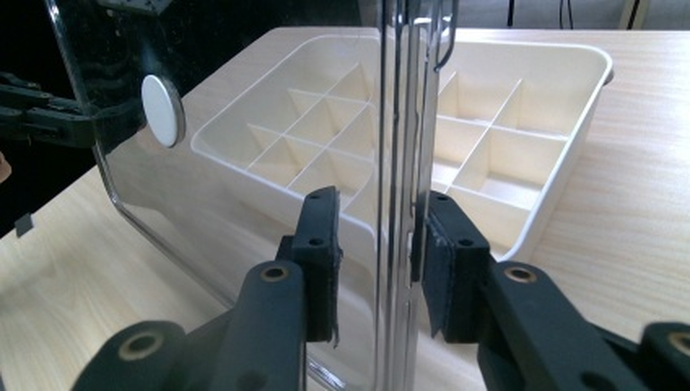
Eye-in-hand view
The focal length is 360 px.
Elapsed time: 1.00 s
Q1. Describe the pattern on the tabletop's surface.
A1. It has a light wood-grain pattern.

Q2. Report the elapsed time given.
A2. 1.00 s

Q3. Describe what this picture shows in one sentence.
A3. Dark gripper jaws are positioned around the edge of a clear panel, with an off-white compartmented container on a light wooden table behind it.

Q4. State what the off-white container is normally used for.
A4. Sorting and storing small items

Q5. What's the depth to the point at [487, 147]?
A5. 0.268 meters.

